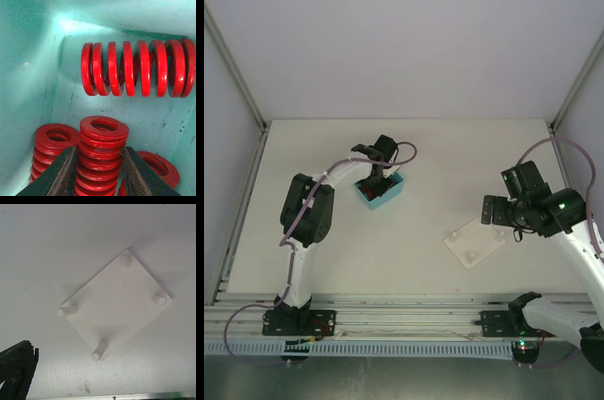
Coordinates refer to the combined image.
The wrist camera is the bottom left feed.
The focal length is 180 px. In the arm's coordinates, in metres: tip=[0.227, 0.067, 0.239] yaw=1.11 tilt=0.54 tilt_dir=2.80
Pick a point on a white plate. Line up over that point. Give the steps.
White plate: at (115, 305)
Going straight down, the gripper lands at: (128, 318)
Gap right in the image: about -0.022 m
Gap up in the image: about 0.022 m
Image right, in the arm's axes = (cos(yaw), sin(yaw)) = (cos(1.11), sin(1.11)) = (0.445, 0.896)
Image up, in the arm's axes = (-sin(yaw), cos(yaw)) = (-0.896, 0.445)
Move = gap right * image right + gap up * image up = -0.022 * (0.445, 0.896) + 0.022 * (-0.896, 0.445) = (-0.030, -0.010) m
Goal = tip + move = (0.227, 0.067) + (-0.030, -0.010) = (0.197, 0.057) m
Length of the move = sqrt((-0.030)^2 + (-0.010)^2) = 0.032 m
Lined up before moving (within 0.02 m)? 0.032 >= 0.02, so no
